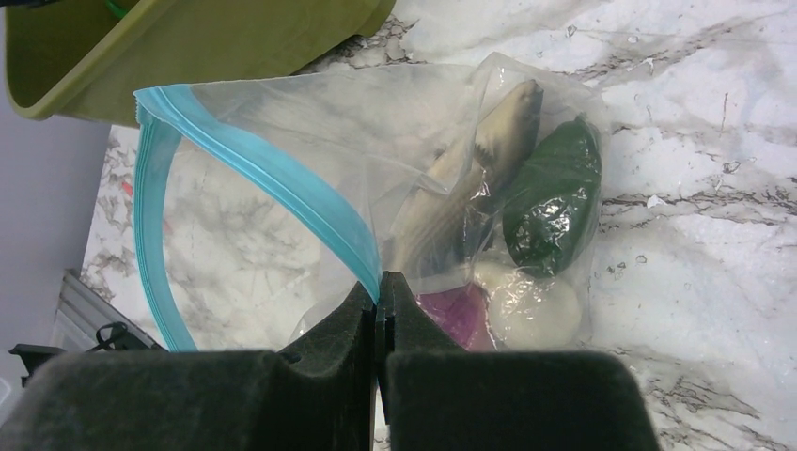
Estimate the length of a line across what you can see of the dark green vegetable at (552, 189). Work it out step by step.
Real size ≈ 9.5 cm
Edges: (548, 275), (555, 129)
Size in the image = √((555 - 548)² + (275 - 129)²) = 146 px
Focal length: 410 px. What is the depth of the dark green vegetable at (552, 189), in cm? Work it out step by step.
Distance from the camera = focal length × real size / size in the image = 410 × 9.5 / 146 = 26.7 cm
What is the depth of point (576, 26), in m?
0.285
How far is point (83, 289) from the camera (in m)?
0.639
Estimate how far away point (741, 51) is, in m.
0.237
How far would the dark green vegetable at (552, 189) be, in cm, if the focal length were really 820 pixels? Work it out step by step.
Distance from the camera = focal length × real size / size in the image = 820 × 9.5 / 146 = 53.4 cm
